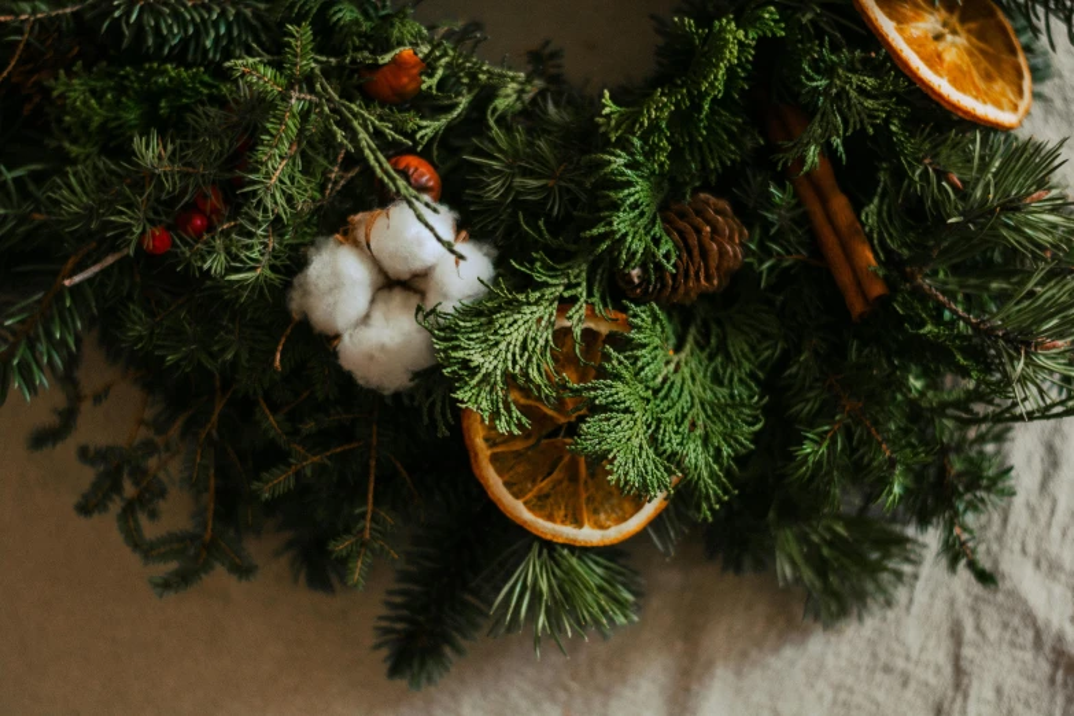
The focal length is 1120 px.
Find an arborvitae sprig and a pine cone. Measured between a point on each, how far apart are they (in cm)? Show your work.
Arborvitae sprig: pixel (681, 399), depth: about 30.7 cm
Pine cone: pixel (694, 253), depth: about 30.9 cm
Gap in the image plane: about 4.1 cm
Depth gap = 30.9 - 30.7 = 0.2 cm
Distance = sqrt(gap in the image plane^2 + depth gap^2) = sqrt(4.1^2 + 0.2^2) = 4.1 cm
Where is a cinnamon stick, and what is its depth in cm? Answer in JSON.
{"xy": [822, 227], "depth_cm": 32.7}
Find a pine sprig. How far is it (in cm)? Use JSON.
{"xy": [567, 594], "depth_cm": 33.9}
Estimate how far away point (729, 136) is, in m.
0.32
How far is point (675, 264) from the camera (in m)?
0.31
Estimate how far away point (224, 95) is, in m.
0.32
